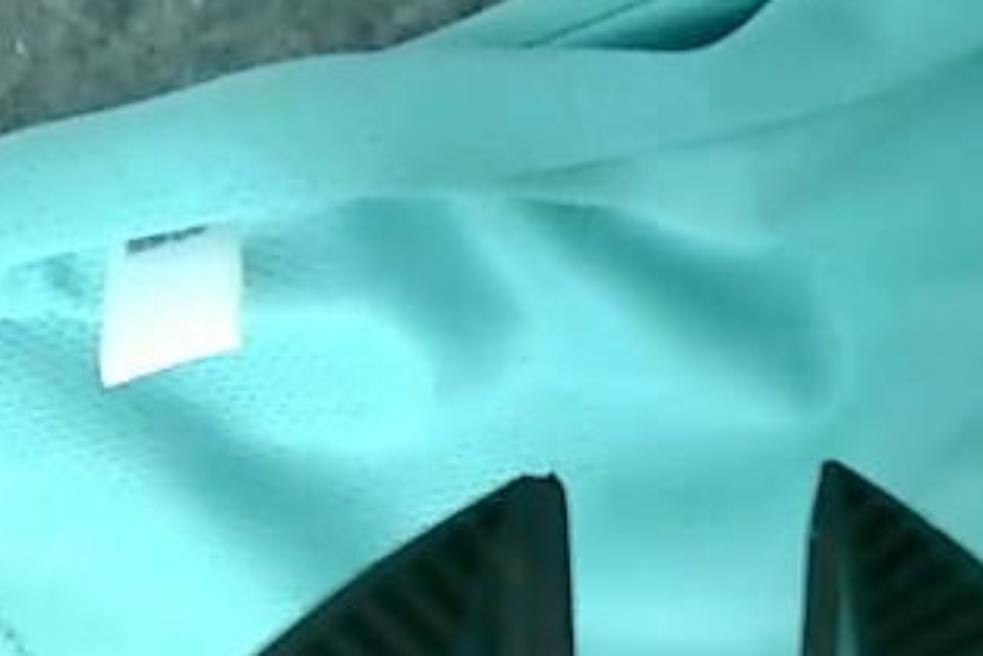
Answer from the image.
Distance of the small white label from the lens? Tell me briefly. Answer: The z-distance from the camera to the small white label is 5 inches.
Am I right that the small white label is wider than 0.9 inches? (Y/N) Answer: N
